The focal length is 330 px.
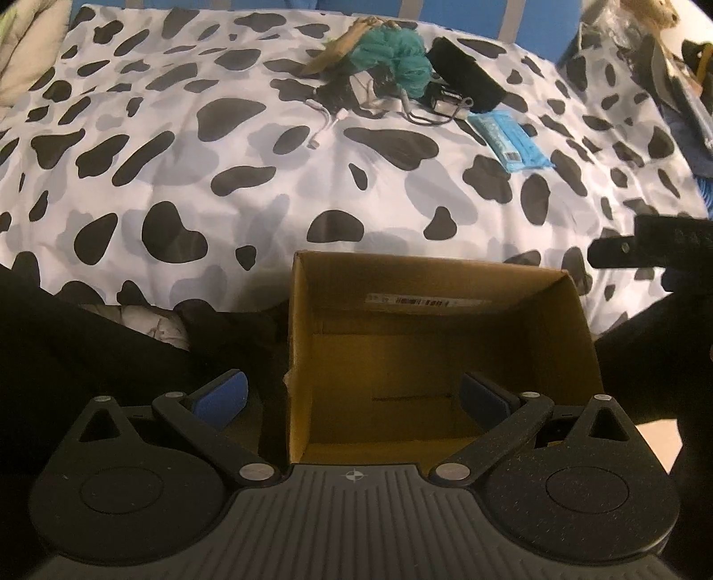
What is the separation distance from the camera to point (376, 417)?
343 millimetres

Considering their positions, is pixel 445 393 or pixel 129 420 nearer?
pixel 129 420

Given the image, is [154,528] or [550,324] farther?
[550,324]

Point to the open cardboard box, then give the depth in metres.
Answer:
[575,330], 0.261 metres

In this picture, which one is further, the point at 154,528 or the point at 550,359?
the point at 550,359

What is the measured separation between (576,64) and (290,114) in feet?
2.260

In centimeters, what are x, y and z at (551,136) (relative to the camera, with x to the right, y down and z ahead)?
(29.8, -24.3, 39.3)

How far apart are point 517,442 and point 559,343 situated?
0.267 meters

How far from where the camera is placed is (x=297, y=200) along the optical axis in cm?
29.1

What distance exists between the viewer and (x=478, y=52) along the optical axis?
49.5cm

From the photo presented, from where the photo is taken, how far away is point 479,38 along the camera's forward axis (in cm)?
51.0

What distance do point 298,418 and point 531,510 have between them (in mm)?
192

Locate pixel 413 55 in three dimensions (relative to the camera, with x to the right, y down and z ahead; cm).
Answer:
(8.0, -32.3, 35.2)

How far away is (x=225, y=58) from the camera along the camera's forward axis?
387mm

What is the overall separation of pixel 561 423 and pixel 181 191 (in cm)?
32.9

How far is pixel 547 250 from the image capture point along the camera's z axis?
0.331m

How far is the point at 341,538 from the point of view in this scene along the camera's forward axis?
44mm

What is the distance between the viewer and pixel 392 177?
1.040 ft
